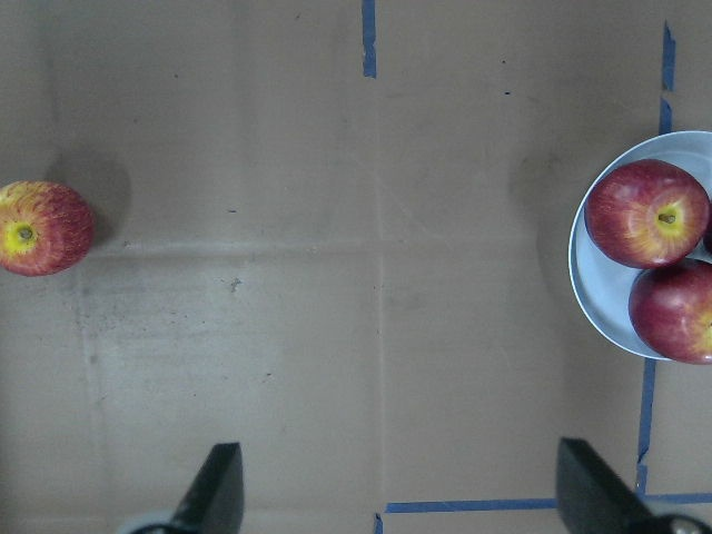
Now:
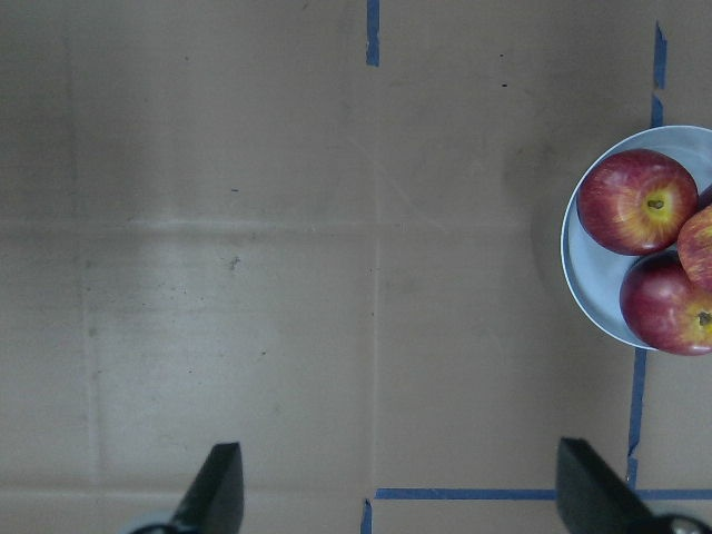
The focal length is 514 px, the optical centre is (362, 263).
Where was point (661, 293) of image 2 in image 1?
[672, 302]
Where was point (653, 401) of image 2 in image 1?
[663, 408]
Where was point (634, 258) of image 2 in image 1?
[644, 269]
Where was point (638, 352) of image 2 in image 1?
[647, 361]
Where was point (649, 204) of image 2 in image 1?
[660, 218]
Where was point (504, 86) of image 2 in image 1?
[507, 94]
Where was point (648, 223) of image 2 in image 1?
[659, 238]
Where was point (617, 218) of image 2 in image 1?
[628, 234]
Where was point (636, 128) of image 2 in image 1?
[645, 134]
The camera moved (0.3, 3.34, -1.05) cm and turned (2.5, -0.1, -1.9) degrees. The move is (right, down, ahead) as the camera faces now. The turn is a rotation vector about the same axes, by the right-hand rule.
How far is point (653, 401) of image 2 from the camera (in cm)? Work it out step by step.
Match in image 1: (663, 408)
Lens distortion: small
With the camera's turn undone = (663, 408) rotated by (-2.5, 0.1, 1.9) degrees = (663, 443)
Disparity in y = 443 − 401 = 42 px
Pixels from centre = 443 − 263 = 180 px
Depth = (focal length × move down − pixels from centre × move ahead) / disparity = (514 × 3.34 − 180 × (-1.05)) / 42 = (1716.76 − (-189)) / 42 = 1905.76 / 42 = 45.4 cm
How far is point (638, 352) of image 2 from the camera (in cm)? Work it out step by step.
Match in image 1: (647, 361)
Lens distortion: small
With the camera's turn undone = (647, 361) rotated by (-2.5, 0.1, 1.9) degrees = (647, 394)
Disparity in y = 394 − 352 = 42 px
Pixels from centre = 394 − 263 = 131 px
Depth = (focal length × move down − pixels from centre × move ahead) / disparity = (514 × 3.34 − 131 × (-1.05)) / 42 = (1716.76 − (-137.55)) / 42 = 1854.31 / 42 = 44.2 cm
